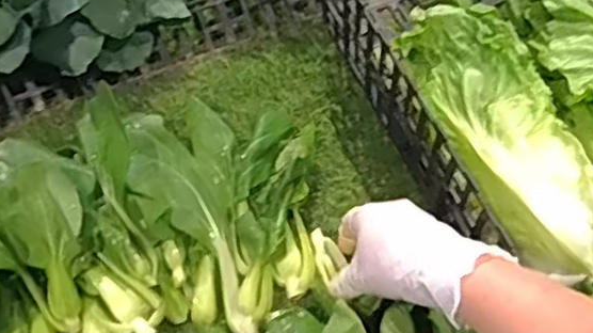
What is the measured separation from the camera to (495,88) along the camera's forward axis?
53.5 centimetres

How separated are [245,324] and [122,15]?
0.922 feet

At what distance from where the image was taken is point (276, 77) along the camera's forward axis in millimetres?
662

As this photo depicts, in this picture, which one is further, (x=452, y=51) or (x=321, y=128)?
(x=321, y=128)

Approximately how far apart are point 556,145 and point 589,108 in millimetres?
59

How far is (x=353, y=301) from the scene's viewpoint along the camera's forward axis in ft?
1.713

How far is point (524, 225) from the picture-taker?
1.692ft

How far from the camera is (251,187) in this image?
56.8 centimetres

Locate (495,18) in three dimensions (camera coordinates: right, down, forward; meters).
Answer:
(0.154, -0.115, 0.554)

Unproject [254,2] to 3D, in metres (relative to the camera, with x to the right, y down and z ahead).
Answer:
(-0.042, -0.164, 0.716)

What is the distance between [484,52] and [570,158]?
101mm

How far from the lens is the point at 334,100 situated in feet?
2.140

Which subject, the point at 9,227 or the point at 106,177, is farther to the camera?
the point at 106,177

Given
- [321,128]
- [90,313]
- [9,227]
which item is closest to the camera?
[9,227]

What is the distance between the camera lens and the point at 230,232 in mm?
568

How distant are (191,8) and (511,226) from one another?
361mm

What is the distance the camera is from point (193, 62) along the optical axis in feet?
2.217

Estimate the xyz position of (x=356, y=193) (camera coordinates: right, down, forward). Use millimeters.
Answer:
(51, 23, 613)

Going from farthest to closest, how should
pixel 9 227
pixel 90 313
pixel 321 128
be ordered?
pixel 321 128 → pixel 90 313 → pixel 9 227

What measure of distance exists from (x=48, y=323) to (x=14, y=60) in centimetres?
20.2

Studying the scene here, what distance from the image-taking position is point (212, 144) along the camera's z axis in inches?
23.88

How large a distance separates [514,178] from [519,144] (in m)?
0.027
